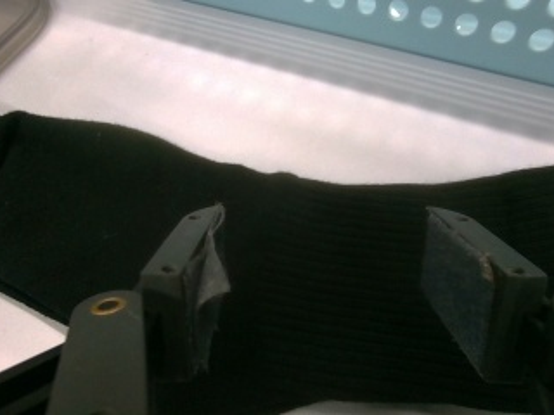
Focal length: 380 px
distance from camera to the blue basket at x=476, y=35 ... 0.16 meters
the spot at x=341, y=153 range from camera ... 0.16 meters
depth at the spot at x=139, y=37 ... 0.22 meters
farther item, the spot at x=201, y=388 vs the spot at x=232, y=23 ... the spot at x=232, y=23
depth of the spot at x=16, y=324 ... 0.14 meters
